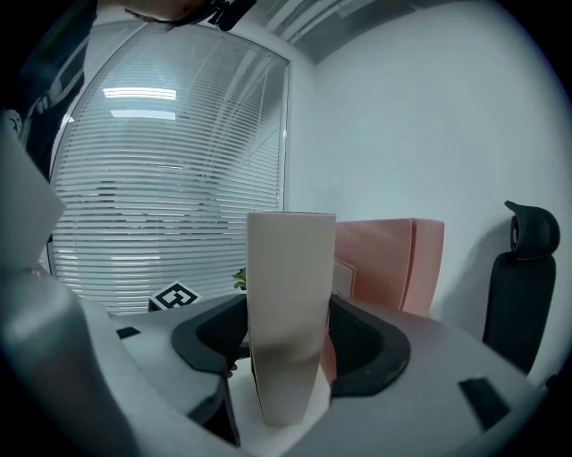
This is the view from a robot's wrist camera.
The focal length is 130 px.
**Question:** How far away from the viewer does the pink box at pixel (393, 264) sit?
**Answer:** approximately 9.8 cm

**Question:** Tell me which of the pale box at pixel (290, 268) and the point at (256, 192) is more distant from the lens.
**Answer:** the point at (256, 192)

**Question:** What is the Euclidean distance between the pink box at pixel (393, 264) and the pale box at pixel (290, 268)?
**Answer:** approximately 9.3 cm

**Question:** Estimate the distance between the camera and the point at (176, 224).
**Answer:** approximately 41.8 cm

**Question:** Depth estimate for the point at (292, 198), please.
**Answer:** approximately 69.4 cm

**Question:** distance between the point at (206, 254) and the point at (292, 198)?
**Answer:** approximately 48.2 cm

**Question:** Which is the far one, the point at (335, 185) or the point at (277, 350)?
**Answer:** the point at (335, 185)

